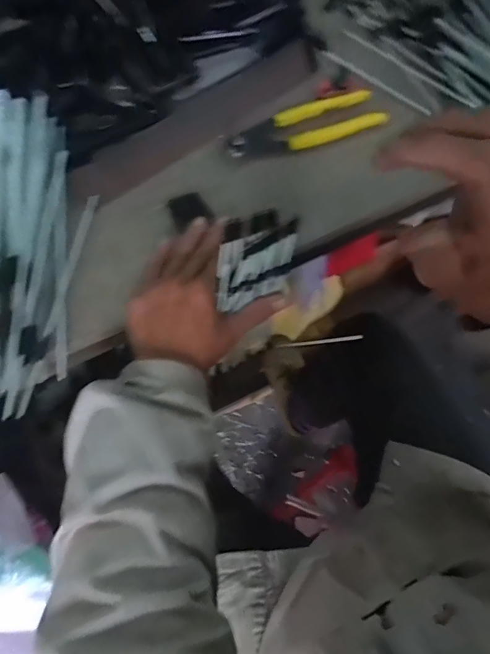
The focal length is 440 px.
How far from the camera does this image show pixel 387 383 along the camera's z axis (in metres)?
0.606

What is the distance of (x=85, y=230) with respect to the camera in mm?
376

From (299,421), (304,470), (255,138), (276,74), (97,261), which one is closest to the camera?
(97,261)

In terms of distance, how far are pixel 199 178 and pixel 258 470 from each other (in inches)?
33.04

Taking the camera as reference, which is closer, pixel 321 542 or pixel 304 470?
pixel 321 542

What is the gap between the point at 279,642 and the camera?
39.1cm

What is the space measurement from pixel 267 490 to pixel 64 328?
32.87 inches

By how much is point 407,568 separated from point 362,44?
0.536 metres

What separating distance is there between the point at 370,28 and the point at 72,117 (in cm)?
36.1

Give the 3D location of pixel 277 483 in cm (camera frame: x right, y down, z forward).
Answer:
(7.9, 38.3, 106.6)

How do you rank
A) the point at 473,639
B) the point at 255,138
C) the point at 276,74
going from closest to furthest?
the point at 473,639, the point at 255,138, the point at 276,74

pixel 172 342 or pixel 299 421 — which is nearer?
pixel 172 342

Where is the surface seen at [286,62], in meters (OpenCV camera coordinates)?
(0.044, -0.284, 0.469)

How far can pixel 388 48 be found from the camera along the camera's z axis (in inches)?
19.65

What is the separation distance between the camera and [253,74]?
464mm

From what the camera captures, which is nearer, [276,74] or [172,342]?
[172,342]

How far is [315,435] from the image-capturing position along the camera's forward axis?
3.712 feet

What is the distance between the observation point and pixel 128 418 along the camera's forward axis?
0.281 m

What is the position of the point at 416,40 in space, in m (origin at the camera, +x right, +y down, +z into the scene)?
(0.196, -0.326, 0.497)

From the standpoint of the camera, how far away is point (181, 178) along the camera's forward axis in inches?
15.91

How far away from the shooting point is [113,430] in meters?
0.280

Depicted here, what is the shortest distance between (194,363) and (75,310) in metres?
0.114

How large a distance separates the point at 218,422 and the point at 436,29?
89.8cm
